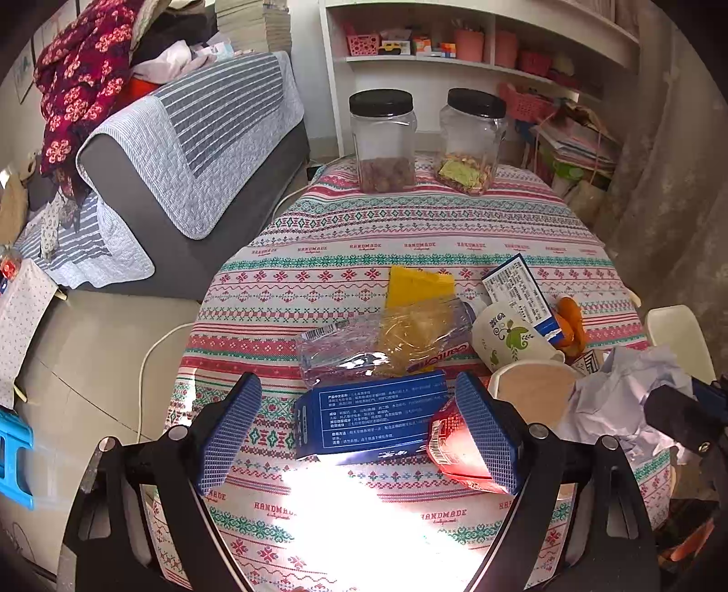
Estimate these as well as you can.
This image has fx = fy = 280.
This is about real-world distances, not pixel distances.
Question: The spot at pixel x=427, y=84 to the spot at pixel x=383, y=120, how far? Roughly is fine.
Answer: 83 centimetres.

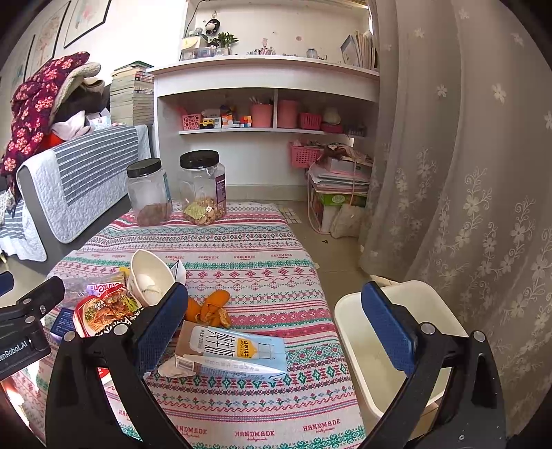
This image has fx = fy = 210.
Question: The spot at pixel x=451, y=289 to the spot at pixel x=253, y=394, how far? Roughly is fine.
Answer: 48 centimetres.

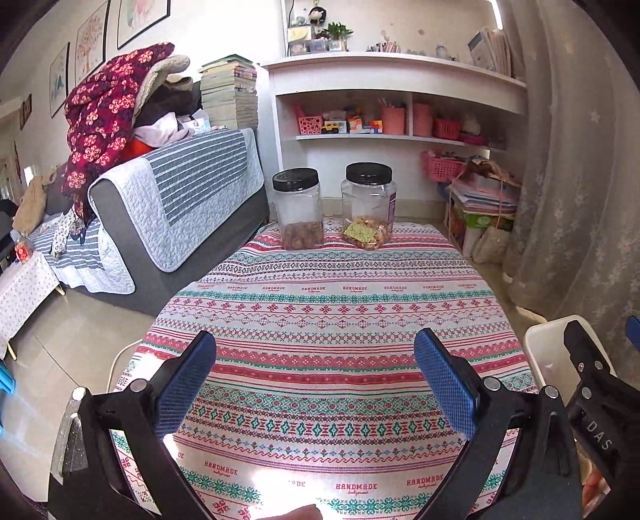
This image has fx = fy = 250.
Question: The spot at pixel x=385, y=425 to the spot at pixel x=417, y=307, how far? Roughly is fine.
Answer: 20 centimetres.

